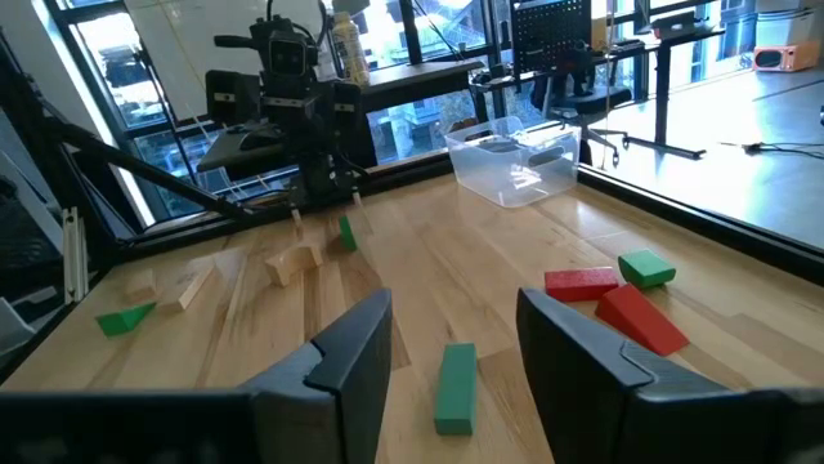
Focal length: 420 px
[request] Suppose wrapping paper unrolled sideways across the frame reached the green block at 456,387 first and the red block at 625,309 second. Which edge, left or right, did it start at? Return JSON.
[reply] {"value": "left"}
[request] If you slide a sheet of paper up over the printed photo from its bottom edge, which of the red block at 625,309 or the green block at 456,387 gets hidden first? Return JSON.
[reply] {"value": "the green block"}
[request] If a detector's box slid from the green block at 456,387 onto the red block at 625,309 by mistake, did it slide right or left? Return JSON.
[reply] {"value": "right"}
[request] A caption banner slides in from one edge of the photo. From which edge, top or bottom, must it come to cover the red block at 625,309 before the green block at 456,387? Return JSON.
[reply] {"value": "top"}
